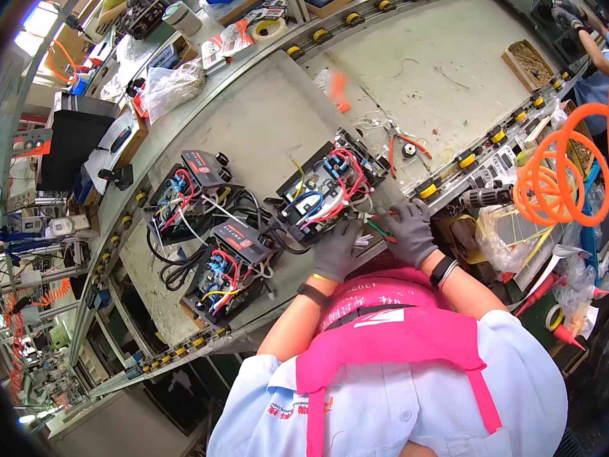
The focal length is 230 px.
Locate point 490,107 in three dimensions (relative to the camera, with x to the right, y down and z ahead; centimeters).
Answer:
(56.8, -37.5, 47.5)

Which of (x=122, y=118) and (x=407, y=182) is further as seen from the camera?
(x=122, y=118)

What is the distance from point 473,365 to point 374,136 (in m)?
0.56

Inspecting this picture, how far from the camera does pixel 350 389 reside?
0.637ft

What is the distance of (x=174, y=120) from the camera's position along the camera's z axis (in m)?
0.63

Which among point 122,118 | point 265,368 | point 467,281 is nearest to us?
point 265,368

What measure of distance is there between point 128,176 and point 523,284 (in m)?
1.30

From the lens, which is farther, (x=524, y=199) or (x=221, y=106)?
(x=221, y=106)

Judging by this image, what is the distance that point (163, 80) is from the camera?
52.9 centimetres

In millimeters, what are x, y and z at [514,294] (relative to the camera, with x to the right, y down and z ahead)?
(582, 192, 436)

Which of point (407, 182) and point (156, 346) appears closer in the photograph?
point (407, 182)

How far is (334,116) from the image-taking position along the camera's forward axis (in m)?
0.53

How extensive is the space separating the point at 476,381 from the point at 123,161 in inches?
41.48

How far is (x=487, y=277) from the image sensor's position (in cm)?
77.5

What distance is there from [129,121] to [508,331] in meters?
1.19

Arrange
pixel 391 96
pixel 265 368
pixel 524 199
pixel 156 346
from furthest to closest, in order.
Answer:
pixel 156 346
pixel 391 96
pixel 265 368
pixel 524 199

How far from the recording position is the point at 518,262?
0.37 m

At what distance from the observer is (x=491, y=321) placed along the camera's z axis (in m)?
0.26

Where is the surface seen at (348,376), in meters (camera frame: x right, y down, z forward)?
(0.044, 0.157, 0.209)

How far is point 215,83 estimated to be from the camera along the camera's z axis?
579mm

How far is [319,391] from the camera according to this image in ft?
0.64

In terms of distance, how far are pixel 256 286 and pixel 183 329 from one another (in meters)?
0.49

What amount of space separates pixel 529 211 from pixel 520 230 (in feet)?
1.14
